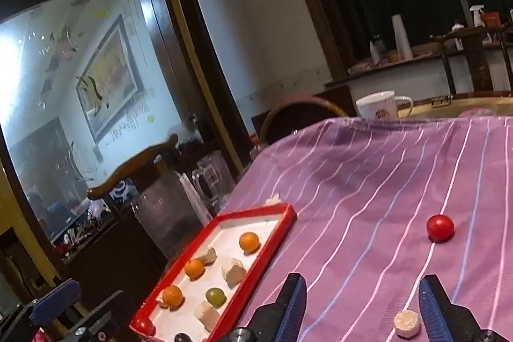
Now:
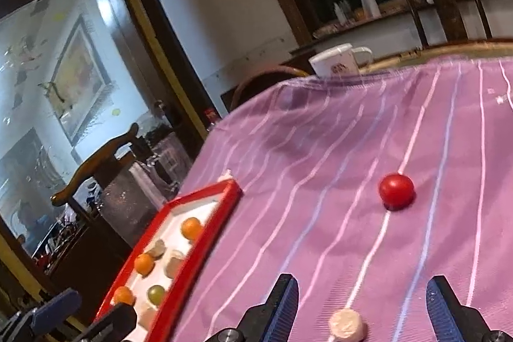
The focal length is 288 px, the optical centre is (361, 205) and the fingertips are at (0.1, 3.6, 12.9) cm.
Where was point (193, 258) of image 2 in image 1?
[256, 269]
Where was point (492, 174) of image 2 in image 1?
[512, 220]
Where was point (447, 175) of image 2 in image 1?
[479, 219]
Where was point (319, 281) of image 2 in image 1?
[380, 292]
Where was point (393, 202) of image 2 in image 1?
[438, 236]
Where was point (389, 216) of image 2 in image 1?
[434, 247]
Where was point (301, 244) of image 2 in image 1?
[360, 264]
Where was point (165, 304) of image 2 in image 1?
[229, 307]
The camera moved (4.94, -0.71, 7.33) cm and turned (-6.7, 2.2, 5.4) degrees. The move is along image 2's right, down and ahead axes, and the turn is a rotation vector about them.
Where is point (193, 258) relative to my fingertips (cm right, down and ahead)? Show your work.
Same point in image 1: (256, 269)
Lens distortion: too large to triangulate
Estimated depth ≈ 29.5 cm
Right of the camera ≈ -19.8 cm
Down from the camera ≈ 6.3 cm
From the fingertips = (right, down, depth) - fingertips = (-19.8, 6.3, 29.5) - (0.1, 3.6, 12.9) = (-19.9, 2.7, 16.6) cm
Between the fingers? no
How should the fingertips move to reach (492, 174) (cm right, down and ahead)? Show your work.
Same point in image 1: (512, 220)
Lens distortion: too large to triangulate
Estimated depth ≈ 24.8 cm
Right of the camera ≈ 12.2 cm
Down from the camera ≈ -2.8 cm
From the fingertips = (right, down, depth) - fingertips = (12.2, -2.8, 24.8) - (0.1, 3.6, 12.9) = (12.1, -6.4, 11.9) cm
Between the fingers? no
